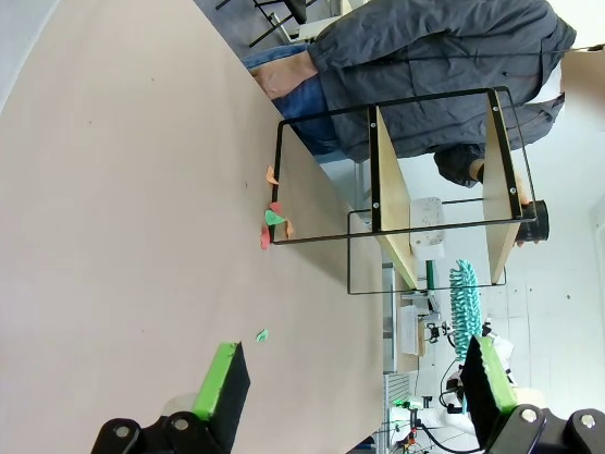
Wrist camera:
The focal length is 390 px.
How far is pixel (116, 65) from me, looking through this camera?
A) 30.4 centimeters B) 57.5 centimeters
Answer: A
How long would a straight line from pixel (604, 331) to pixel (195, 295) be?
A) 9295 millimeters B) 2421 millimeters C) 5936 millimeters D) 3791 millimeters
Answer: D
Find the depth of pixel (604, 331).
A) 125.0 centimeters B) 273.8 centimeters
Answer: B
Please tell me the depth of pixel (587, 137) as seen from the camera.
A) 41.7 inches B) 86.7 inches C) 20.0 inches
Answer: B
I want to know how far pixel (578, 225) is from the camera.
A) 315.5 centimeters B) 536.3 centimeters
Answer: A
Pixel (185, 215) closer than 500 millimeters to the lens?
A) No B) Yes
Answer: B
